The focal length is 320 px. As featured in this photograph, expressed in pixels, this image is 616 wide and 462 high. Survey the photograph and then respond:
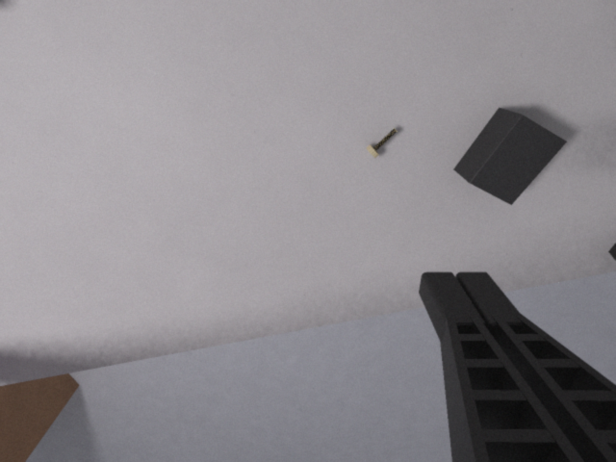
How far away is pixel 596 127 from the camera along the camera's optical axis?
0.214 metres

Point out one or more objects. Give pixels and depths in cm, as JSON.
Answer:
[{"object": "block", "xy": [508, 155], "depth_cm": 19.7}, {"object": "bolt", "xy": [380, 143], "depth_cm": 21.6}]

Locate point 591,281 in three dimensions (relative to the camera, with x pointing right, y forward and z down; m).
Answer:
(1.036, 1.187, 0.185)

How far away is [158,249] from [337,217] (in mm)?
150

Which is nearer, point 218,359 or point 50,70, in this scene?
point 50,70

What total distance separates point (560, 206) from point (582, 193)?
0.016 m

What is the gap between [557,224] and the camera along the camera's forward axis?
0.818ft

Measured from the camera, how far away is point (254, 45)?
19.6cm

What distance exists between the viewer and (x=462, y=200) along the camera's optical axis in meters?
0.241

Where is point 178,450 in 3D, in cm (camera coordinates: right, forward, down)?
(-71.8, 180.1, 122.0)

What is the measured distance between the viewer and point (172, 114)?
8.50 inches

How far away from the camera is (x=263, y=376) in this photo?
58.36 inches

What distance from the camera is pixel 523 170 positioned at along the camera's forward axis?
201 millimetres

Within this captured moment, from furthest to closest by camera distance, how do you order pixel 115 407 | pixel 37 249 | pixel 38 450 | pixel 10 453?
pixel 38 450 → pixel 115 407 → pixel 10 453 → pixel 37 249

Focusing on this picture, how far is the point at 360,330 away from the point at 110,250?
1.192 m

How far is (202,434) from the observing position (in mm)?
1718

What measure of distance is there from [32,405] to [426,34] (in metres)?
1.831

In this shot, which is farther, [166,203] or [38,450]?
[38,450]
